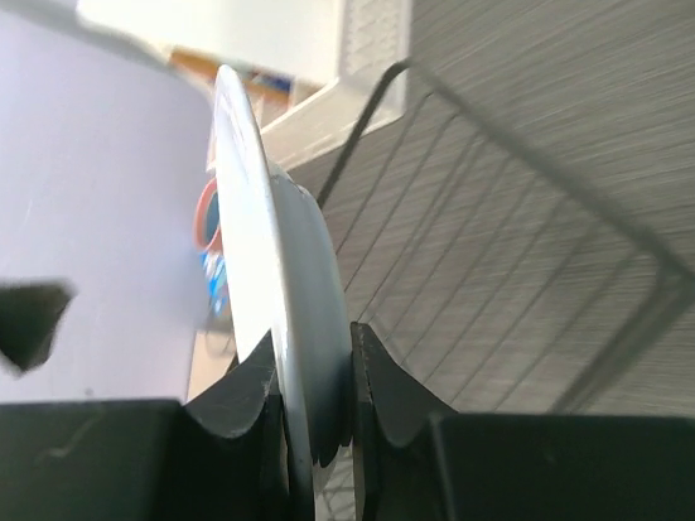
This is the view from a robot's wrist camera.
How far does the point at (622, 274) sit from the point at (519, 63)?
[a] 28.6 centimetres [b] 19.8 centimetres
[b]
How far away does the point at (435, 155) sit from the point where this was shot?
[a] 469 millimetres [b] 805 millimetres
[a]
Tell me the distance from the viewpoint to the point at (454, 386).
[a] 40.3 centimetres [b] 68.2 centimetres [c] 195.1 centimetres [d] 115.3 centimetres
[a]
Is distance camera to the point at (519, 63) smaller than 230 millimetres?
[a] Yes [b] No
[b]
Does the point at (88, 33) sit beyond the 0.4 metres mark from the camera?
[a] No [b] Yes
[b]
